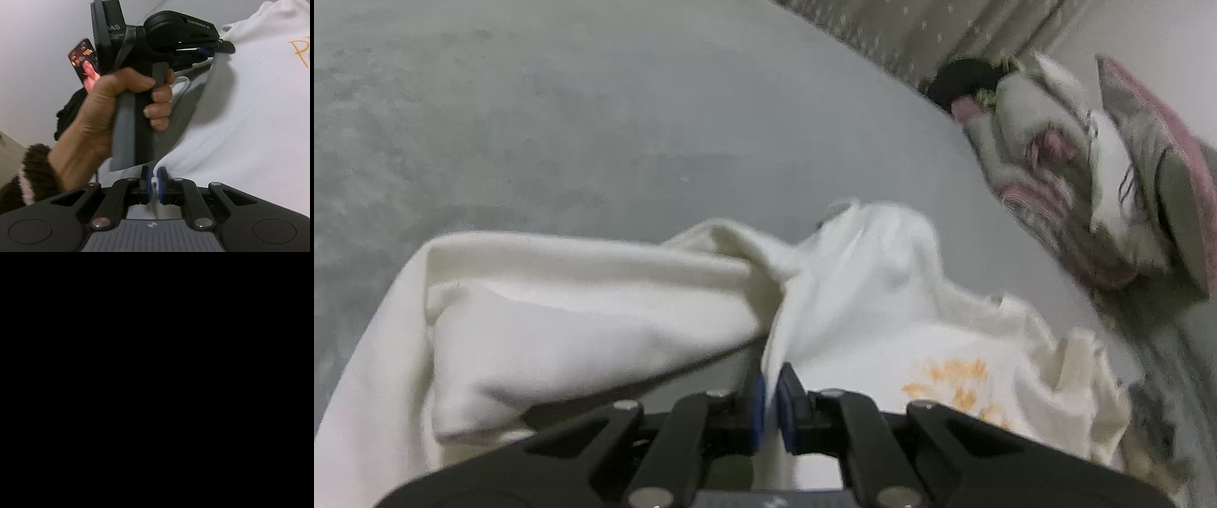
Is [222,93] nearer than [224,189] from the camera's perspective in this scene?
No

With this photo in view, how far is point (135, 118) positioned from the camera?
17.2cm

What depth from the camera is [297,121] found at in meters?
0.142

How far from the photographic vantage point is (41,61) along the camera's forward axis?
1.245 metres

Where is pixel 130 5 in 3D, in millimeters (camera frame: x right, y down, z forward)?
(-246, -1252, 1479)

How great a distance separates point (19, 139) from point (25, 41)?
0.954 m

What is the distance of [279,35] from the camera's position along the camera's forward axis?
212 millimetres

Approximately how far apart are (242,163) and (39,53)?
1.681 metres

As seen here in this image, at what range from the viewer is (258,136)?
169 millimetres

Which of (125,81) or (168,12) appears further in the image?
(125,81)

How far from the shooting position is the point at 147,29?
14.2 cm

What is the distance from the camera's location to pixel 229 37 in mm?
270

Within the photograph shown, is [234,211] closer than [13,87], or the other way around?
[234,211]

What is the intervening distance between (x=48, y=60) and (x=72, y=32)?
1.074ft

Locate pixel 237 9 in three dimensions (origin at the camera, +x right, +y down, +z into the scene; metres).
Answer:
(0.227, -0.321, 0.359)

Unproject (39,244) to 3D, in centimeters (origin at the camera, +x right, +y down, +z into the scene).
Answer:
(-3.6, 3.7, 3.6)

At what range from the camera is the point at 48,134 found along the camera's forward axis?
1487mm

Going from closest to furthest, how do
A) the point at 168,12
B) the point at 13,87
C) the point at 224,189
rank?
the point at 224,189 < the point at 168,12 < the point at 13,87

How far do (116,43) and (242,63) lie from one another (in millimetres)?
199

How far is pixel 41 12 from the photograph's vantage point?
1.084 meters

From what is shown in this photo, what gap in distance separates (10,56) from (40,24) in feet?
1.284

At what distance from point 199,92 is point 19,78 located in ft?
5.345

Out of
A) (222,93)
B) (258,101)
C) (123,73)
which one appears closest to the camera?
(123,73)
